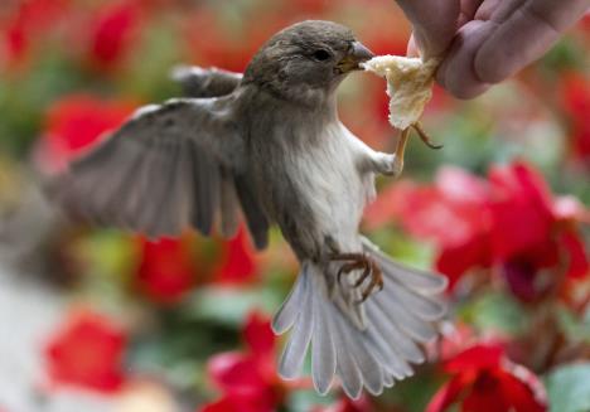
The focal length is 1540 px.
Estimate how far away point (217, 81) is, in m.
0.576
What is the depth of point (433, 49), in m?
0.512
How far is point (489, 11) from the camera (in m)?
0.522
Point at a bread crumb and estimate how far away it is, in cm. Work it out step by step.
Position in the image: (405, 86)
Edges: (397, 56), (414, 124)
Apparent size = sqrt((414 - 397)^2 + (124 - 56)^2) = 70 px
True size: about 2.3 cm
Depth = focal length * true size / apparent size = 1540 * 2.3 / 70 = 50.6 cm
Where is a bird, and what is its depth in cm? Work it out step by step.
Position in the image: (281, 187)
Edges: (175, 69), (421, 360)
Apparent size = sqrt((421 - 175)^2 + (360 - 69)^2) = 381 px
True size: about 13.3 cm
Depth = focal length * true size / apparent size = 1540 * 13.3 / 381 = 53.8 cm
